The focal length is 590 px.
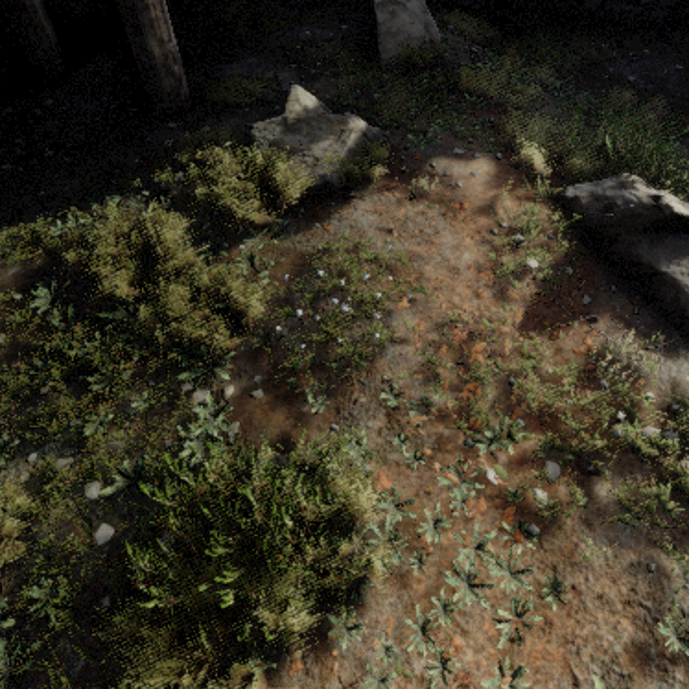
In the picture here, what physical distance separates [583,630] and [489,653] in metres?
0.54

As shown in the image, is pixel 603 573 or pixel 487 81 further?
pixel 487 81

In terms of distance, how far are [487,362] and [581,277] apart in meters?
1.21

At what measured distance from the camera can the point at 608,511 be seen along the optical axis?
11.9 ft

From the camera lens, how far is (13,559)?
383 centimetres

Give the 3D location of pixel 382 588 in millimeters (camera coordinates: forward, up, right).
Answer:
(3579, -1388, 248)

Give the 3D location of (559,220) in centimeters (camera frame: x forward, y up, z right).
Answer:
(517, 116, 200)

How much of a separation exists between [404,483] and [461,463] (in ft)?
1.31

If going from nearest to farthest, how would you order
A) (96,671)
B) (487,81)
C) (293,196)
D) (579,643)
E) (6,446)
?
(579,643), (96,671), (6,446), (293,196), (487,81)

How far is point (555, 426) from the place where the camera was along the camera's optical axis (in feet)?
13.1

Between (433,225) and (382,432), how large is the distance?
200 centimetres

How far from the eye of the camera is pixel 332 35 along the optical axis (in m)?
7.47

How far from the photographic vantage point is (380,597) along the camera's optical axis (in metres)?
3.54

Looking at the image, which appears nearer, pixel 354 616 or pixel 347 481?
pixel 354 616

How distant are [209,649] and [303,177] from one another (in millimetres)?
3756

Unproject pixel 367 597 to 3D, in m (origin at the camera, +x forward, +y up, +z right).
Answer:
(3.56, -1.43, 0.16)

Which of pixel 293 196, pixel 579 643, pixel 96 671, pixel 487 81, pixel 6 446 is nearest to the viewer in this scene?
pixel 579 643

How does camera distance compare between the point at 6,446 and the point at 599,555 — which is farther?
the point at 6,446

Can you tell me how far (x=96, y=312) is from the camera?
4.94m

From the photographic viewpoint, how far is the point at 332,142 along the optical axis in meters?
5.70

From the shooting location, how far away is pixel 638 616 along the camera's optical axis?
329 cm

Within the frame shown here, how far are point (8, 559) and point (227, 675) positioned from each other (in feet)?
5.03

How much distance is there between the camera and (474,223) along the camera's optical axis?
5073 mm
